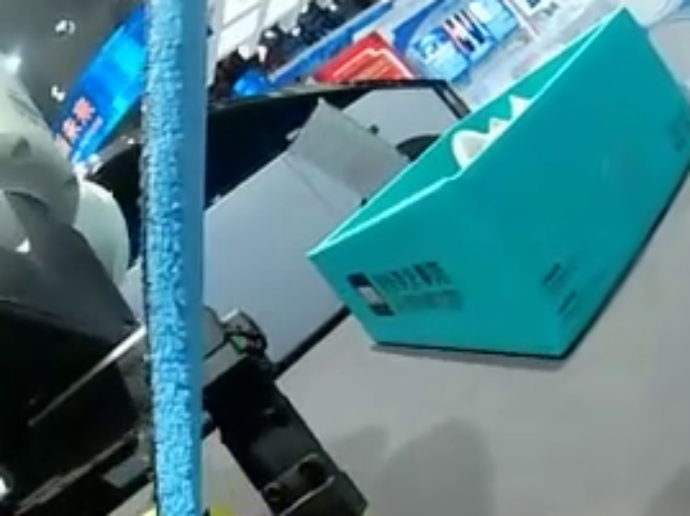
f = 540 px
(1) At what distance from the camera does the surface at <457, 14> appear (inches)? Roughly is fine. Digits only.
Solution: 282
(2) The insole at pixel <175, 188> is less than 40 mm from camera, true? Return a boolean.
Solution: false
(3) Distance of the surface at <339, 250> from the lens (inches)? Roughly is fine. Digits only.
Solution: 22
